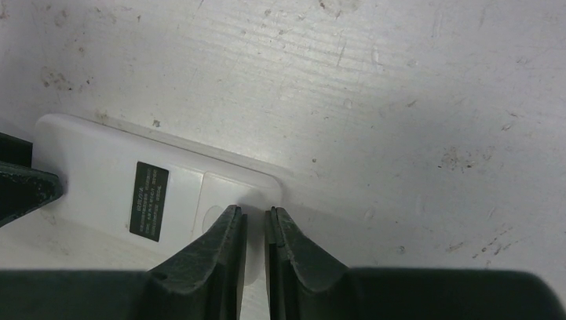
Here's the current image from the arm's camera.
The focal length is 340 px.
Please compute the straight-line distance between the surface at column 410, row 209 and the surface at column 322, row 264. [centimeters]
8.3 centimeters
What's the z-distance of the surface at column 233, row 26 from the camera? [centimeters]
15.5 centimeters
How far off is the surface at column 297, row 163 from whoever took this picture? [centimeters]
15.9 centimeters
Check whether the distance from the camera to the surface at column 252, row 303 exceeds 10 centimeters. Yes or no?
yes
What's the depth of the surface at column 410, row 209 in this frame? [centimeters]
15.2 centimeters
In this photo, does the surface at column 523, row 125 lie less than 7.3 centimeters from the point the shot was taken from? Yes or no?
no
